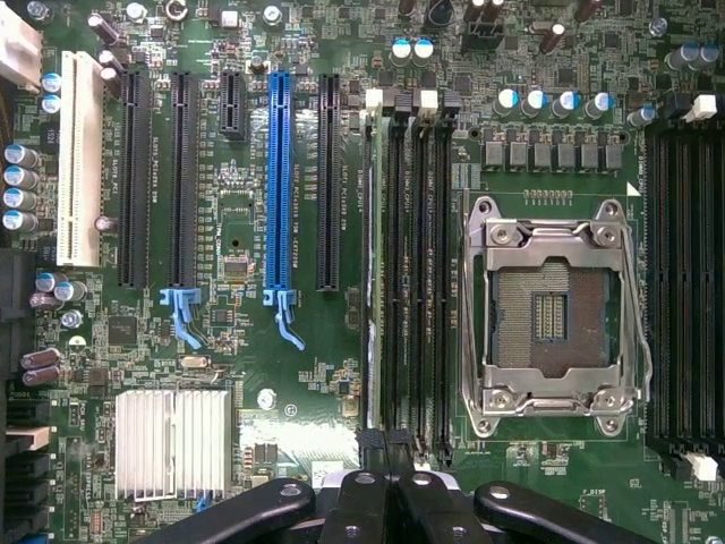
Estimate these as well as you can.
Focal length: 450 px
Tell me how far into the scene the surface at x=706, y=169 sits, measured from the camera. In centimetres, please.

About 19.6 cm

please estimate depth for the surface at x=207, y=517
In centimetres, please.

About 8.1 cm

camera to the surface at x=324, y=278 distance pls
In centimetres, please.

About 18.7 cm

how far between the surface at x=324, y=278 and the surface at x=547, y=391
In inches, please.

About 4.2 in

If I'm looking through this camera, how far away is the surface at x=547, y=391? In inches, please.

About 7.5 in

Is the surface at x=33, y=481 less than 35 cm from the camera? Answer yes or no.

Yes

